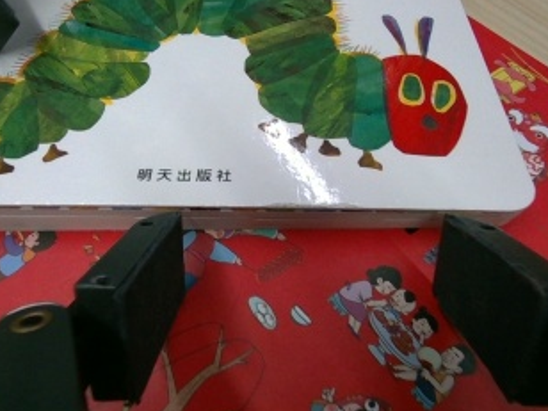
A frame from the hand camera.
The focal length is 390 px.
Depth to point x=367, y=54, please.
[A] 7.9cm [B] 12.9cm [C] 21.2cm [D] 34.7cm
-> B
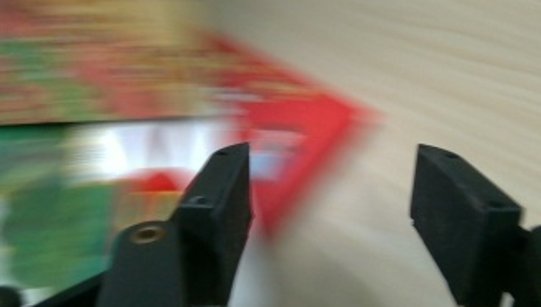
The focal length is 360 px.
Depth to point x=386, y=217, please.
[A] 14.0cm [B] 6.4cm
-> A
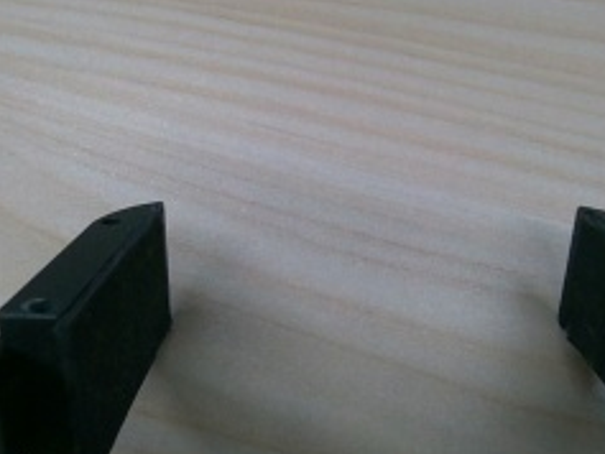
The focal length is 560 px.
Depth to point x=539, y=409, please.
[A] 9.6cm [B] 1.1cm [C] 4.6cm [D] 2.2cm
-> A
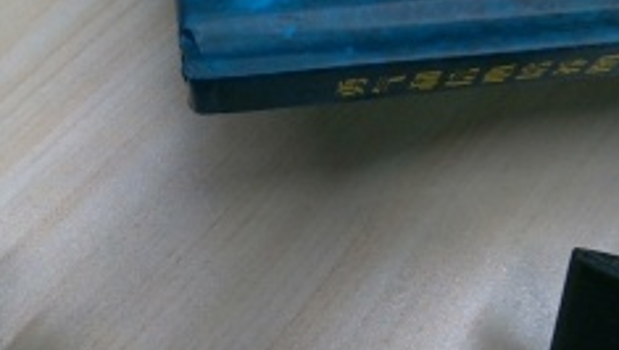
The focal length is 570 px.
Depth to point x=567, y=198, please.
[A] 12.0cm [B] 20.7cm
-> A
